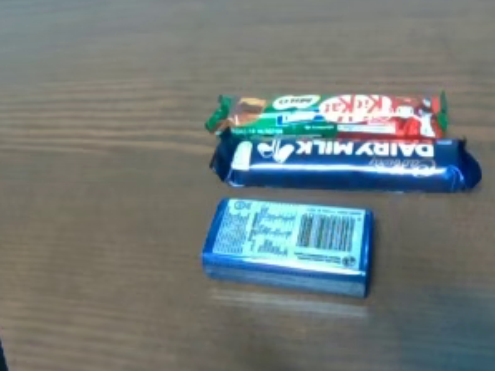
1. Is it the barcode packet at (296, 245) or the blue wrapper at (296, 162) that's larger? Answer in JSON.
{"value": "blue wrapper"}
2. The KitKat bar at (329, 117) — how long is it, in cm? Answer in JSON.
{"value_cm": 13.8}
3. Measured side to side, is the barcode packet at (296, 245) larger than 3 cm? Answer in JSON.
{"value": true}
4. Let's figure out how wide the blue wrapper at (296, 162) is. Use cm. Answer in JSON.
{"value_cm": 2.6}
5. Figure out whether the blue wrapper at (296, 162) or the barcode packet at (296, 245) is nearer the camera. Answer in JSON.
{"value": "barcode packet"}
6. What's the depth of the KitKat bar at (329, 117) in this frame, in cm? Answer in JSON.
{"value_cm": 31.2}
